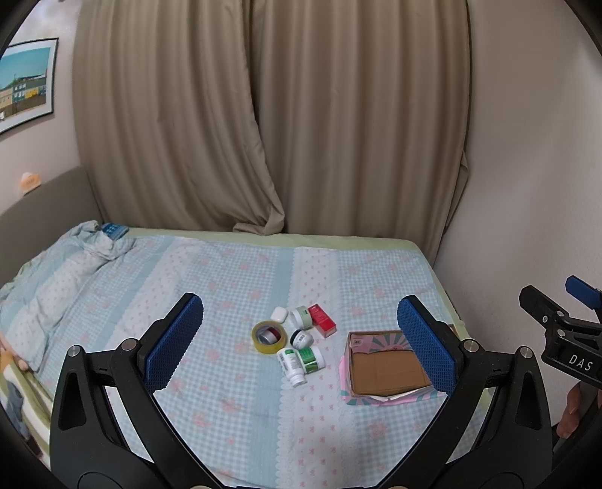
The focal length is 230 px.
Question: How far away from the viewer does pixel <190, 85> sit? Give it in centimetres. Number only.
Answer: 74.3

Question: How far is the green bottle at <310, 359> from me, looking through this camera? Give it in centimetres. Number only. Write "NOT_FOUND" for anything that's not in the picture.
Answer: 49.9

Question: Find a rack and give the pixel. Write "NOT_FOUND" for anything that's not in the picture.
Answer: NOT_FOUND

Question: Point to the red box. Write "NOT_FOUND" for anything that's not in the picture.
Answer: <322, 321>

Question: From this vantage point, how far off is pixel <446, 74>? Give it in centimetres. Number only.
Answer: 67.1

